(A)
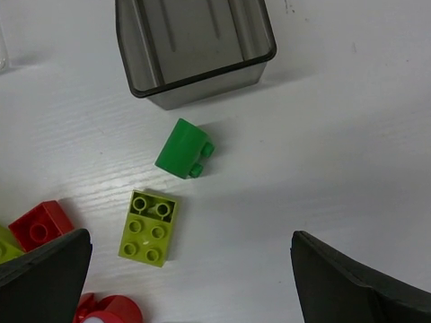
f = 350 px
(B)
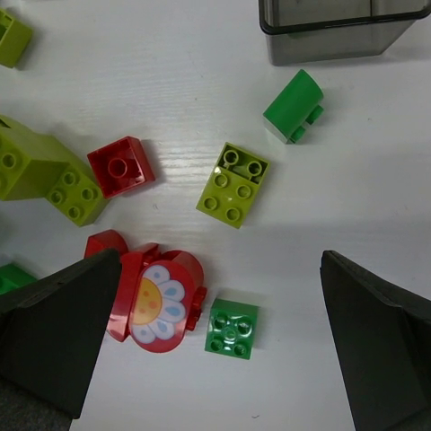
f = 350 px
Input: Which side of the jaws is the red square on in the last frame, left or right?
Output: left
